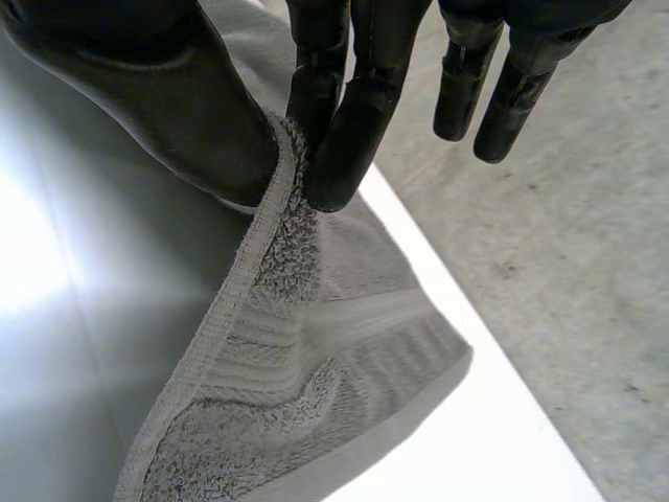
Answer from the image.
I'd like the distance from the camera to the point at (633, 82). Measure in m. A rough figure will do. Return JSON.
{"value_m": 0.52}
distance the point at (633, 82) and the point at (645, 155)
Measure in m. A rough figure will do. Return JSON.
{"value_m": 0.10}
The point at (512, 159) or the point at (645, 155): which one is farther away from the camera? Return JSON.
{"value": "point at (512, 159)"}
What distance is there between the point at (512, 159) and the point at (564, 175)? Measure in m. A rough figure will do. Return JSON.
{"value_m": 0.07}
